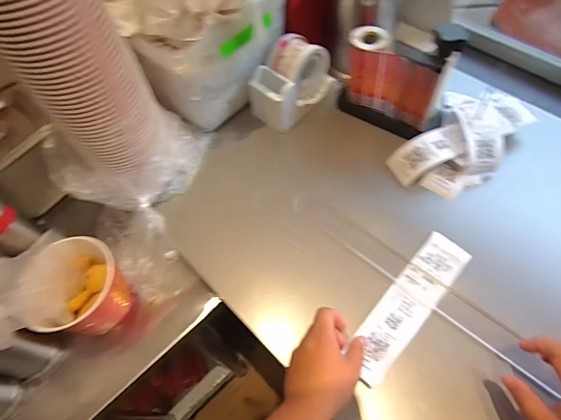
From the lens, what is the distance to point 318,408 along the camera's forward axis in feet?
1.11

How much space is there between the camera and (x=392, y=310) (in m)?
0.47

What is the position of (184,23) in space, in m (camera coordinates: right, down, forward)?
(-0.134, -0.261, 0.509)

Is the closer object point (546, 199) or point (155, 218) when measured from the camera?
point (155, 218)

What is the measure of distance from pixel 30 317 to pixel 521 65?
911mm

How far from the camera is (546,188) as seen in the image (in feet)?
2.13

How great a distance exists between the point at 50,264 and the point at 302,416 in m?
0.39

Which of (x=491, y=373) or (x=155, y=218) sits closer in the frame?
(x=491, y=373)

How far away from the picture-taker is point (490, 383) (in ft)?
1.38

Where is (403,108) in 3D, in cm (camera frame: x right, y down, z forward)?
(19.9, -16.4, 58.4)

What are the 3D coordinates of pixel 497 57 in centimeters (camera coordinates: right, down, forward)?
(43.6, -30.6, 72.3)

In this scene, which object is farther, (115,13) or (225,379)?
(225,379)

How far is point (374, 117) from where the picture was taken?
644 mm

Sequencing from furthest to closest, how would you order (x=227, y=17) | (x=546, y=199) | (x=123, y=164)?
(x=546, y=199)
(x=123, y=164)
(x=227, y=17)

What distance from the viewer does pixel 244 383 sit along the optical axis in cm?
119.8

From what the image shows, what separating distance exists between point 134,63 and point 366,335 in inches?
18.48

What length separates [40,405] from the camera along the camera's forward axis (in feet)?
1.76

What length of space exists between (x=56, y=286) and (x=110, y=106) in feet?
0.83

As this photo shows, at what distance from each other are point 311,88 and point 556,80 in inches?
17.50

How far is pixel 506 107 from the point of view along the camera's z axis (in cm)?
58.4

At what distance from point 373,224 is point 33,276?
2.029ft

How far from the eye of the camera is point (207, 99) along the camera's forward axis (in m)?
0.61

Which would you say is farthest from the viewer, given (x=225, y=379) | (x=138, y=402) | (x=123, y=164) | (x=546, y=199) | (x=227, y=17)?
(x=225, y=379)
